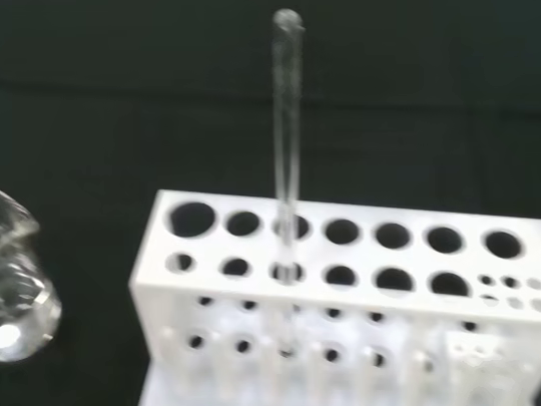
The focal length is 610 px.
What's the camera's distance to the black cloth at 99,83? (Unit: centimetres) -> I'd estimate 59.0cm.
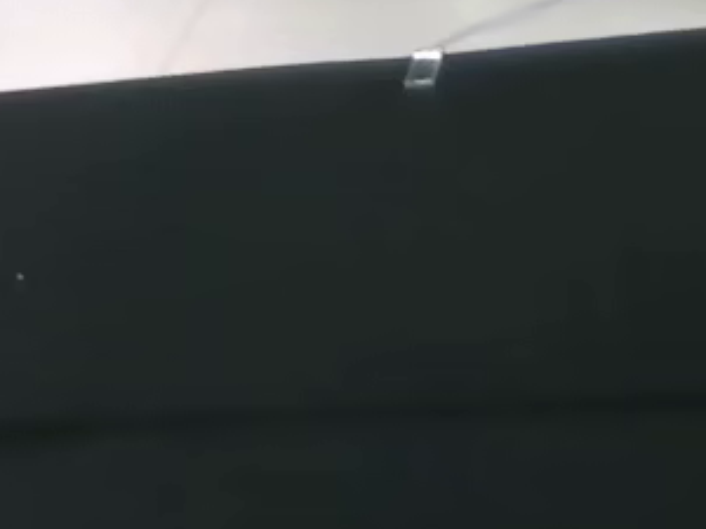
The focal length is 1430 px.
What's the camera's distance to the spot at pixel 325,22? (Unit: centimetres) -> I'd estimate 267.7cm.
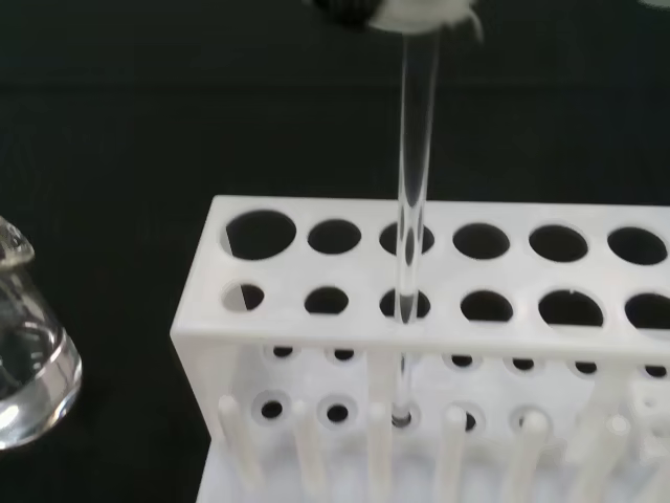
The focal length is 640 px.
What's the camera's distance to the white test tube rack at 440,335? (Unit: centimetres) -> I'd estimate 21.7cm.
